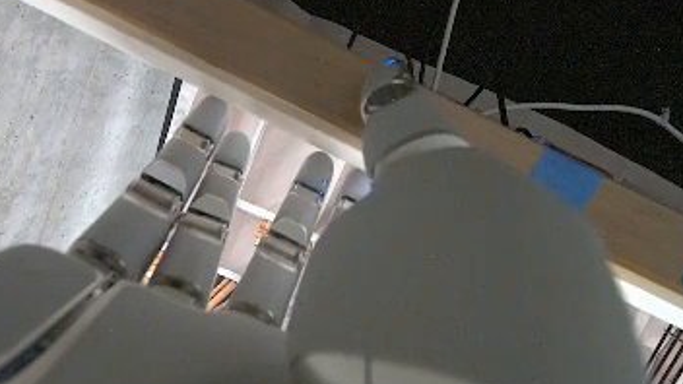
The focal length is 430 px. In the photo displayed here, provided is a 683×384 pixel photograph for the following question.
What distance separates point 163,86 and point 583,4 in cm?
86.5

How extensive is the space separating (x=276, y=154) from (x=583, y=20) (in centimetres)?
54.7

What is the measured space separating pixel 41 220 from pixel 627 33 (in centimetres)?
91.0

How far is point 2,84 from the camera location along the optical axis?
1.584 feet

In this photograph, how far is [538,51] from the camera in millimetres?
613

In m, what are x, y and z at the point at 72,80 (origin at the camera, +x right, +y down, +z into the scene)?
(-0.425, -0.163, 0.632)

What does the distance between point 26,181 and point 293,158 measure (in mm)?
495

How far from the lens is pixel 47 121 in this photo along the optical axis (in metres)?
0.600

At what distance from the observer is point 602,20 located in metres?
0.615

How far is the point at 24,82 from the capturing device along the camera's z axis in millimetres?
522

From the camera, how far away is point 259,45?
0.485 ft

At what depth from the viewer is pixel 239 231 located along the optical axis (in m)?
0.935

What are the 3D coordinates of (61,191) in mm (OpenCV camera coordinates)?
(-510, -3, 716)

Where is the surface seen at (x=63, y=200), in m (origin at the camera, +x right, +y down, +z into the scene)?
(-0.521, 0.014, 0.735)

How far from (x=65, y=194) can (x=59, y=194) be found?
20mm

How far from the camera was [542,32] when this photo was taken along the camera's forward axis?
2.001 ft

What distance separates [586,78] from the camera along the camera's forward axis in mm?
623
